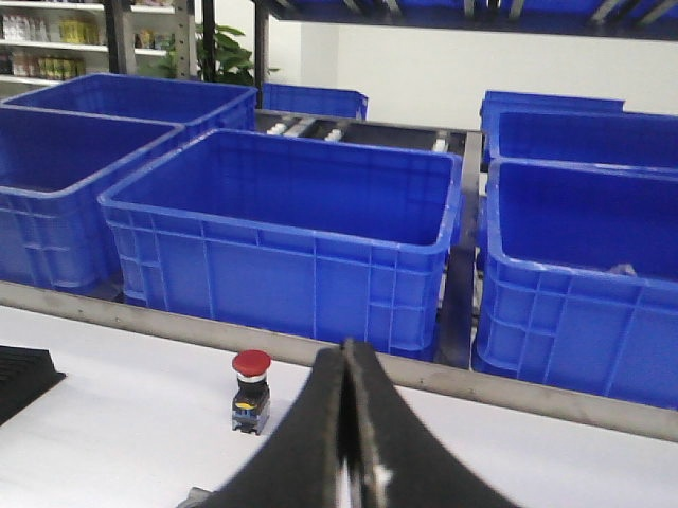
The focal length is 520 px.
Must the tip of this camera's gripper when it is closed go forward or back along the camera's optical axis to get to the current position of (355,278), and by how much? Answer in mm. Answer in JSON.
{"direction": "forward", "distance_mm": 477}

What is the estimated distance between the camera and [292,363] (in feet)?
2.155

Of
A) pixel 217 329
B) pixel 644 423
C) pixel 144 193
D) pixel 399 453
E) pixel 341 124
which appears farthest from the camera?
pixel 341 124

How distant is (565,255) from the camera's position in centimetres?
83.3

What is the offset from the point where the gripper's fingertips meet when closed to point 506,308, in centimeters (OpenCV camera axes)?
(18.0, 3.9, 44.5)

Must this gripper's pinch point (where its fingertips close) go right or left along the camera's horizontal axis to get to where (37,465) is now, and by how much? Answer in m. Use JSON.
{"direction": "left", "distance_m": 0.273}

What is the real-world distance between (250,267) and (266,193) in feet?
1.025

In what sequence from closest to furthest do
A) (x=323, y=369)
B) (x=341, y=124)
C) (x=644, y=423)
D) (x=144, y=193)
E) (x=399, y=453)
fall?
(x=399, y=453) < (x=323, y=369) < (x=644, y=423) < (x=144, y=193) < (x=341, y=124)

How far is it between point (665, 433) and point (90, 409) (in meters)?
0.611

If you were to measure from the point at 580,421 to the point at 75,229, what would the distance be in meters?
0.655

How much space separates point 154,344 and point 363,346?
2.045 feet

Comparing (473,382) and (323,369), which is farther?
(473,382)

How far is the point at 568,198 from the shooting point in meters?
0.794

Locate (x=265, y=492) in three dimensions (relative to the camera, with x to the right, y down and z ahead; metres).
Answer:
(-0.009, 0.031, 0.064)

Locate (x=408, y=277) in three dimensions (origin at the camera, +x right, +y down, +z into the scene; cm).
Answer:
(8.0, 3.9, 57.3)

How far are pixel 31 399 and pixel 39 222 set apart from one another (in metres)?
0.233

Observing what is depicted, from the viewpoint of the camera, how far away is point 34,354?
57.8 centimetres

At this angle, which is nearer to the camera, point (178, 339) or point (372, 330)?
point (372, 330)

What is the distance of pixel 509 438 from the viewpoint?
549 mm

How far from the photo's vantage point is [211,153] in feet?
2.914

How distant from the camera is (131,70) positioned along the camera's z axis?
1473mm

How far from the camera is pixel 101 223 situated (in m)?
0.727

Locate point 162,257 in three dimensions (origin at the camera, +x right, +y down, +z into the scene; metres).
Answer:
(-0.216, 0.020, 0.653)

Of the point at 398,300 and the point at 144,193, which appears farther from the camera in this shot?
the point at 144,193

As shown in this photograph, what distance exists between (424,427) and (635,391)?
0.592 meters

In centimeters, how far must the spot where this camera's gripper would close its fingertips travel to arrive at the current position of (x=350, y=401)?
2.6

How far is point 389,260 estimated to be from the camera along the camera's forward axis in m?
0.568
